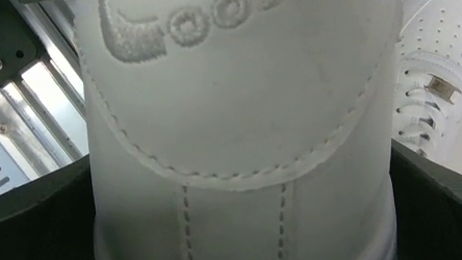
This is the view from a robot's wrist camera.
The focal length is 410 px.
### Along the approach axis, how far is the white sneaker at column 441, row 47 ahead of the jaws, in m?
Roughly 0.116 m

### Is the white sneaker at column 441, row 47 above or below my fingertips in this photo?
Above

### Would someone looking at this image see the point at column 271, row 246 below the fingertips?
Yes

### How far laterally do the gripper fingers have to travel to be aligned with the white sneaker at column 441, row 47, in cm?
Right by 13.1 cm

